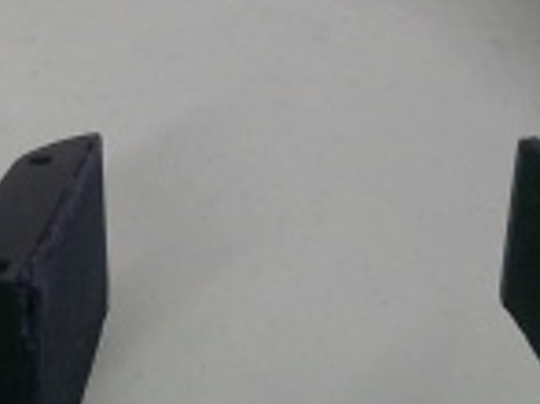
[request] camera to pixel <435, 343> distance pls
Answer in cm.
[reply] 16.9
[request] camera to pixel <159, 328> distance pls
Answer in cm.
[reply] 14.0
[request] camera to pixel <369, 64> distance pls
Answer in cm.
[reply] 20.1
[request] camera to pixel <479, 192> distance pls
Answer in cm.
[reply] 19.9
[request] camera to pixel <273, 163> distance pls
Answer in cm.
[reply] 17.0
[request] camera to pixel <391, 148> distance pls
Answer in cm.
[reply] 19.0
